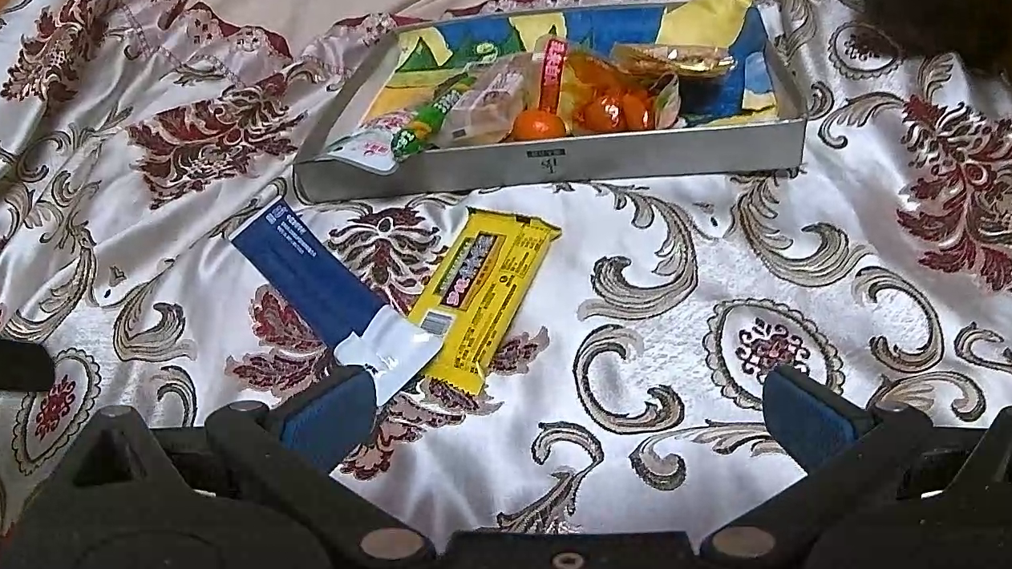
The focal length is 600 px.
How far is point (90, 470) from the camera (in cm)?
6.1
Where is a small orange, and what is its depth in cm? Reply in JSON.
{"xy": [532, 123], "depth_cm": 36.8}
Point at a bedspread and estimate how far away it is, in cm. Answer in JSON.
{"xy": [956, 254], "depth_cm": 30.2}
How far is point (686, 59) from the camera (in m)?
0.38
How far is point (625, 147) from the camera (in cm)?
36.1
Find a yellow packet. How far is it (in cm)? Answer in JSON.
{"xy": [471, 301], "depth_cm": 29.8}
